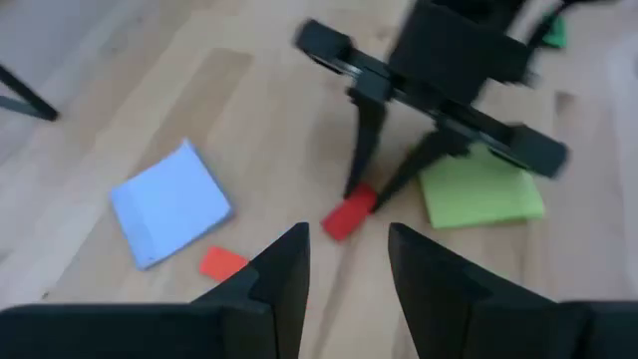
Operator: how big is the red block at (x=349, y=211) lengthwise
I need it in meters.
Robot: 0.048 meters
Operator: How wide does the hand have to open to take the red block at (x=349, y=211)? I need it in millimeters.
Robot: 20 millimeters
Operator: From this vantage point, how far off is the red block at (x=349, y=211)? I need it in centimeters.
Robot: 23.7 centimeters
